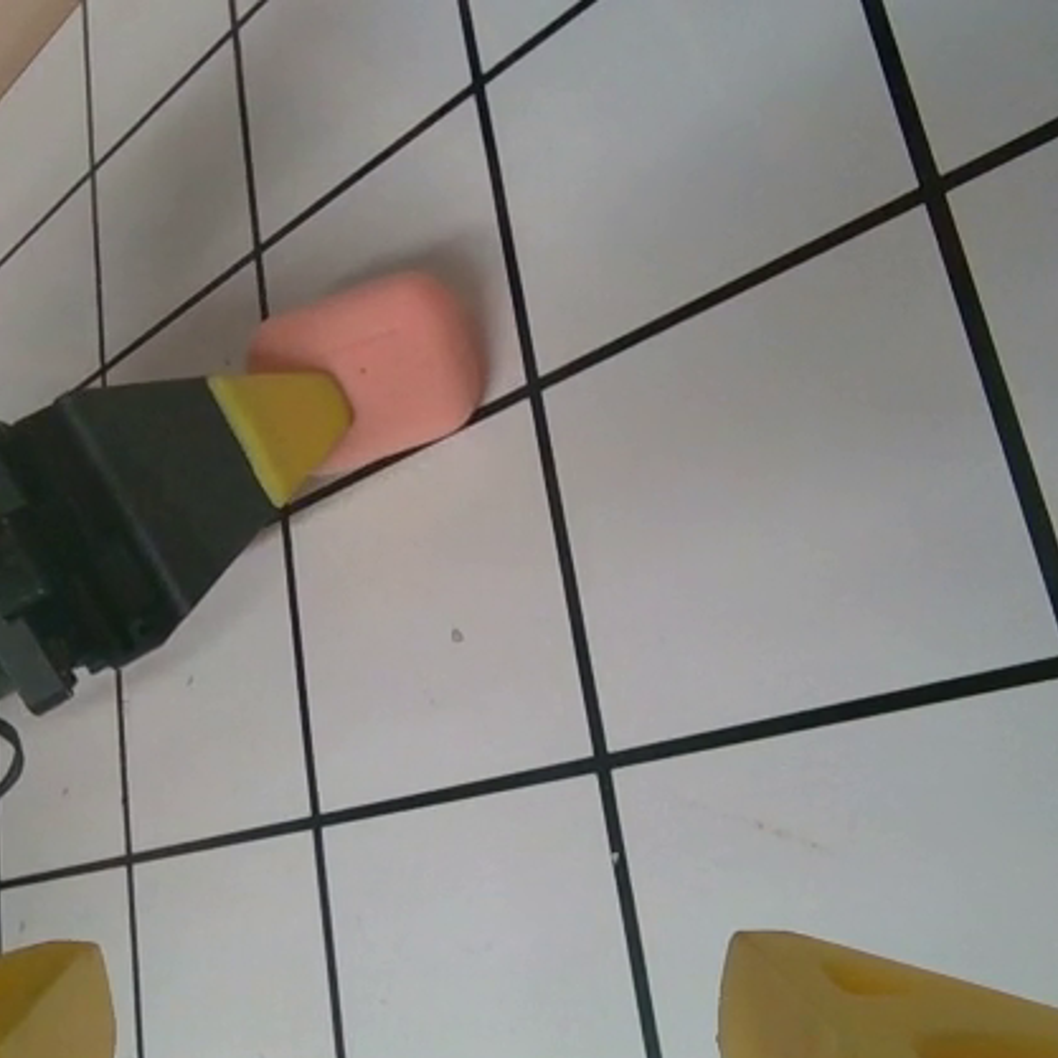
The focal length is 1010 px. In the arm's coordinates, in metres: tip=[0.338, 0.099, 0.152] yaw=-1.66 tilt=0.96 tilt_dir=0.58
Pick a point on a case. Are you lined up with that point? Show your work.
Case: pixel (389, 364)
Going straight down, the gripper lands at: (896, 912)
Offset right in the image ≈ -0.105 m
Offset up in the image ≈ 0.144 m
Image right, in the arm's axes = (cos(yaw), sin(yaw)) = (cos(-1.66), sin(-1.66)) = (-0.089, -0.996)
Image up, in the arm's axes = (-sin(yaw), cos(yaw)) = (0.996, -0.089)
Move = offset right × image right + offset up × image up = -0.105 × (-0.089, -0.996) + 0.144 × (0.996, -0.089) = (0.153, 0.092) m
Target = tip + move = (0.338, 0.099) + (0.153, 0.092) = (0.491, 0.191) m
Distance to move = √(0.153² + 0.092²) = 0.179 m
Lined up (within 0.02 m)? 0.179 ≥ 0.02, so no
